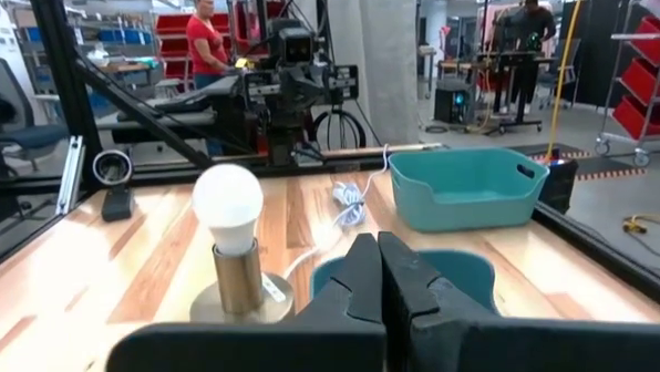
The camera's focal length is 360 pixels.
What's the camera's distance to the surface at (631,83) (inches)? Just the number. 130.4
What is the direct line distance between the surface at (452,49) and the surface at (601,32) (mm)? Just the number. 1823
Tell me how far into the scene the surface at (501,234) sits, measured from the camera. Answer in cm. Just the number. 47.8
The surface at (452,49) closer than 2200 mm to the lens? No.
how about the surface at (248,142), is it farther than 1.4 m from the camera No.
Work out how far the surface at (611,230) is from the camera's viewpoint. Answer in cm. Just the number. 220.4
